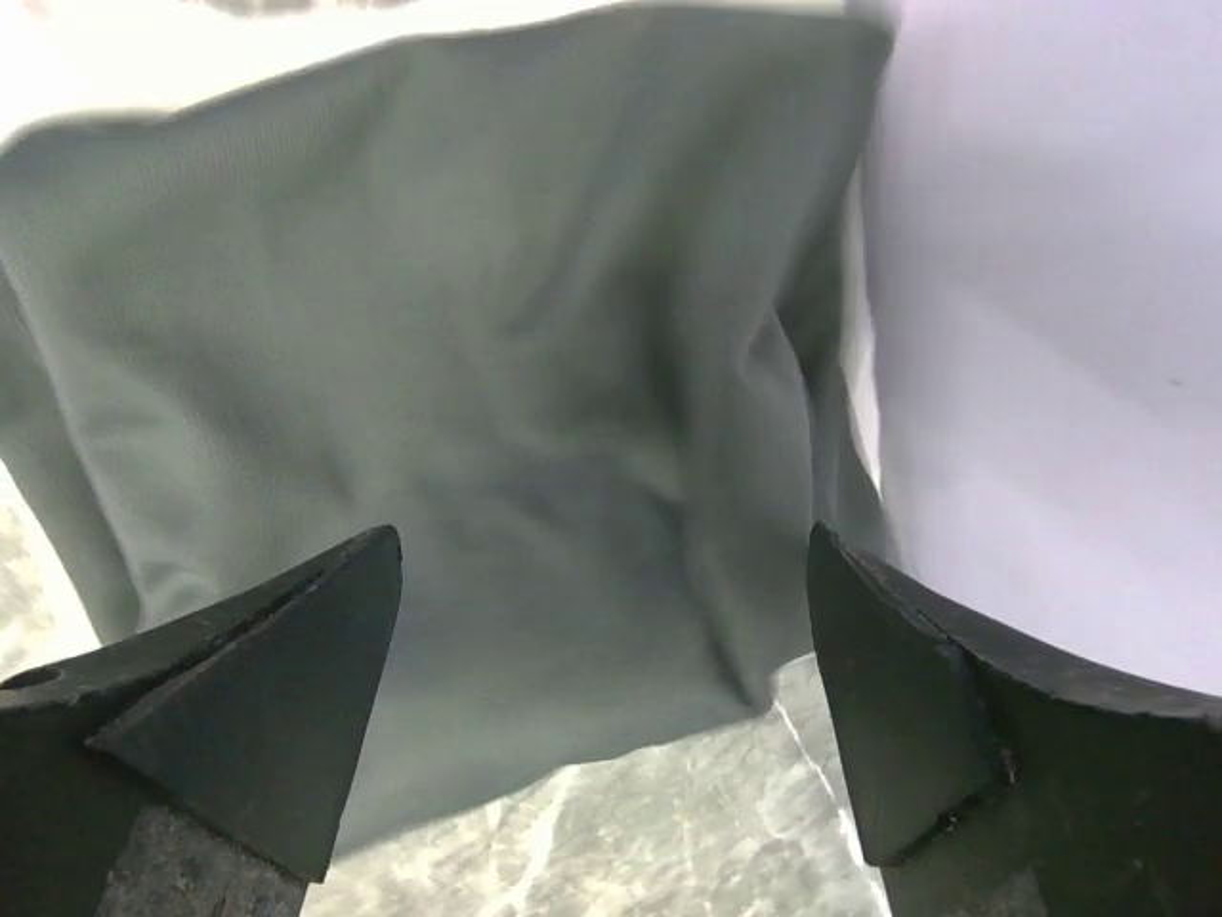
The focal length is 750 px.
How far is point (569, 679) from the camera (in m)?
0.249
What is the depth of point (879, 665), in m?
0.105
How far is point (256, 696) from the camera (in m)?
0.093
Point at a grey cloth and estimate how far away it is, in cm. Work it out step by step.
Position in the image: (493, 295)
Edges: (44, 523), (839, 333)
Span in pixels = sqrt((839 - 44)**2 + (523 - 333)**2) = 817 px
Actual span ~ 24.9 cm
Depth = focal length * actual span / span in pixels = 750 * 24.9 / 817 = 22.9 cm
